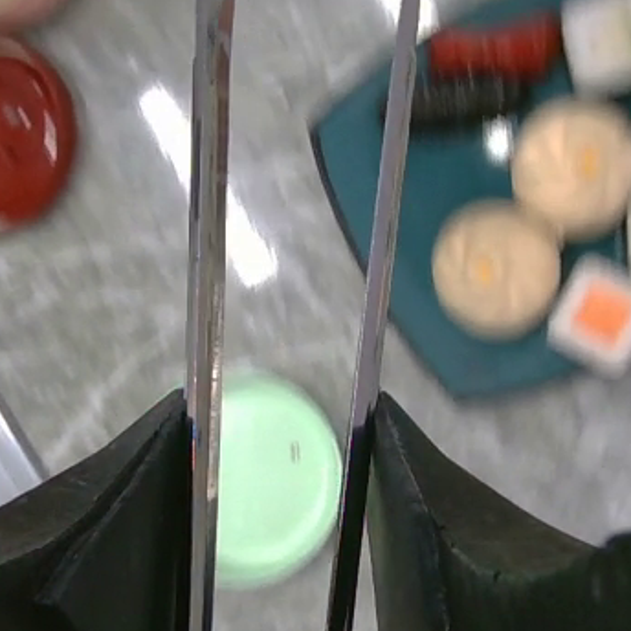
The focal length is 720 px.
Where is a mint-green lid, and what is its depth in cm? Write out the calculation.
Location: (281, 453)
Edges: (276, 580), (283, 382)
Size in the image = √((283 - 276)² + (580 - 382)²) = 198 px
True size ≈ 10.7 cm
Distance = focal length × true size / size in the image = 720 × 10.7 / 198 = 38.9 cm
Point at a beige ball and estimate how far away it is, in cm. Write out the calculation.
Location: (498, 257)
Edges: (497, 202), (497, 338)
Size in the image = 338 - 202 = 136 px
True size ≈ 6.4 cm
Distance = focal length × true size / size in the image = 720 × 6.4 / 136 = 33.9 cm
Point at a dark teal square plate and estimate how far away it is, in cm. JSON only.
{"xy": [452, 173], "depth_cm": 36.2}
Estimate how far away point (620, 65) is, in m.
0.318
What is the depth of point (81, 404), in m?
0.446
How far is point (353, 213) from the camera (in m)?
0.371
